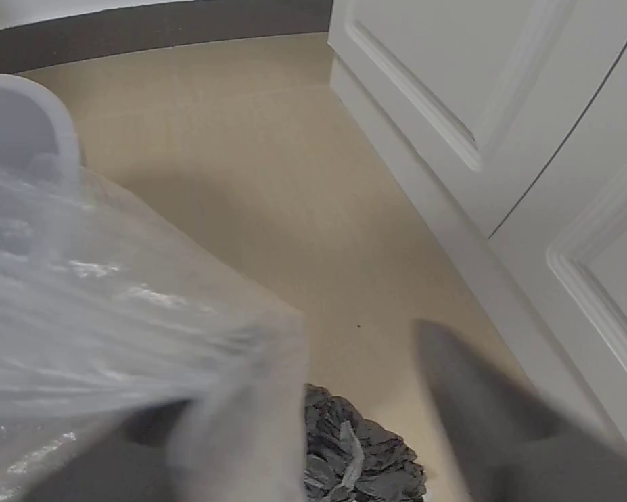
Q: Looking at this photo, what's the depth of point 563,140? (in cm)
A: 20.7 cm.
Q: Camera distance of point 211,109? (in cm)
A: 50.6 cm.
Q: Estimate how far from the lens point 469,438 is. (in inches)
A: 12.7 in.
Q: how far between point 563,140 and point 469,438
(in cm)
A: 28.6 cm.
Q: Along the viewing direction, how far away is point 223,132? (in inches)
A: 19.1 in.
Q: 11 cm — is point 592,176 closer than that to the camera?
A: No.
